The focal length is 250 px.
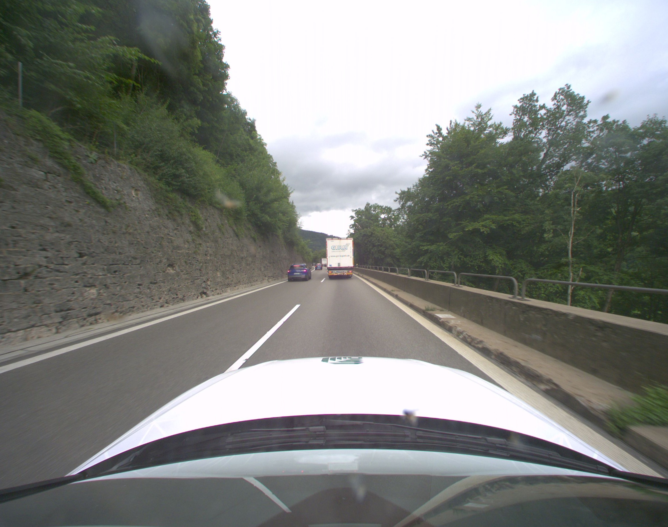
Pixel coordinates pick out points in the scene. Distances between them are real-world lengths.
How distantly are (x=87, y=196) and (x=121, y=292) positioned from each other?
2788 mm

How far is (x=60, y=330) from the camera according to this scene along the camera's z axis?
18.2 feet

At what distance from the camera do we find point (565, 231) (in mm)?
23945

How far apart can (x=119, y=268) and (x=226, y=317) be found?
3.52 m

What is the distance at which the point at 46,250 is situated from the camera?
18.6 feet

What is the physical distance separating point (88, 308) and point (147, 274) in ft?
7.73

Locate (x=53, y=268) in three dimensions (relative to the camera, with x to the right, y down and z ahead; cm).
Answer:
(-651, 13, 571)

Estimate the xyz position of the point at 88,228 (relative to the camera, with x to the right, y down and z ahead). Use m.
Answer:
(-6.78, -0.90, 6.77)

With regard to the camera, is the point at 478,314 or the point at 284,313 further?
the point at 284,313

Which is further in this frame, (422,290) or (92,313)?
(422,290)

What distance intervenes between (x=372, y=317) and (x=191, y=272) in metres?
8.34

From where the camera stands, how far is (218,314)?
783 cm

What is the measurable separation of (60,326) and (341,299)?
26.5 ft

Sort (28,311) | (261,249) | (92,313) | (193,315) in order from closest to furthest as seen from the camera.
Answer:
(28,311) → (92,313) → (193,315) → (261,249)

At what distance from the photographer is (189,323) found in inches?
259

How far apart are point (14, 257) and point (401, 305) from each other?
973cm

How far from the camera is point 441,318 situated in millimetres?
6094

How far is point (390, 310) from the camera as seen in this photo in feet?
26.0

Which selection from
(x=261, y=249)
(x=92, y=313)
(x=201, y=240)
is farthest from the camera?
(x=261, y=249)

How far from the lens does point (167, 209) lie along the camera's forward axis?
10.3m

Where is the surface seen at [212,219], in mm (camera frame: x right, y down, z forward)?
(-7122, -2360, 14120)

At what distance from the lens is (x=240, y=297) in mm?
11783

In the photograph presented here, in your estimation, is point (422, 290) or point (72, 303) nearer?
point (72, 303)
